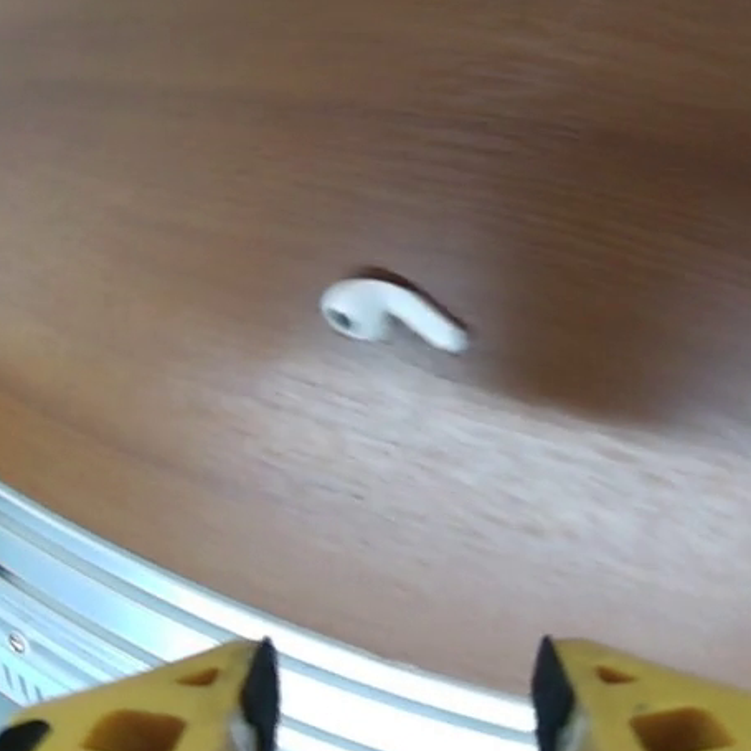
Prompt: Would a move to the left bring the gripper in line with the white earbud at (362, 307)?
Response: Yep

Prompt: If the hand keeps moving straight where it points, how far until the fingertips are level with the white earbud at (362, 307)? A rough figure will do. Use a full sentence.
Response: Along where the gripper points, the separation between its tips and the white earbud at (362, 307) is 0.10 meters.

